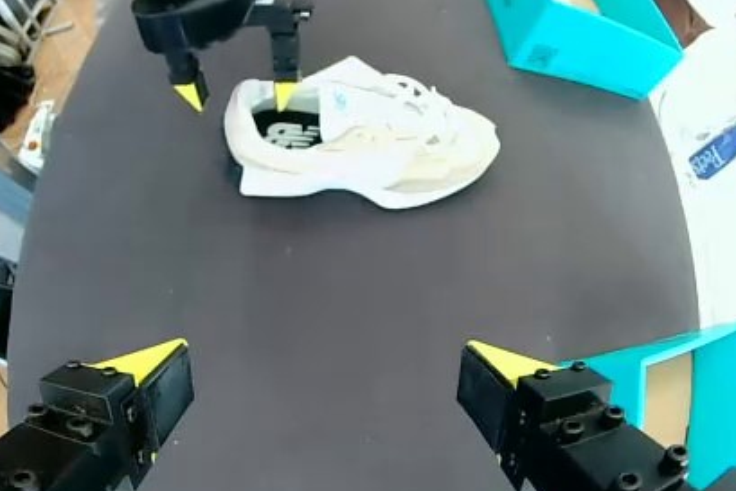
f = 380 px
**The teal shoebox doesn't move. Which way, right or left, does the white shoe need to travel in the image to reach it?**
right

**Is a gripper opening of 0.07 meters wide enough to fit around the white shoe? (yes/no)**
no

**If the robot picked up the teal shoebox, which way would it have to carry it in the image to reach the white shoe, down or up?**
down

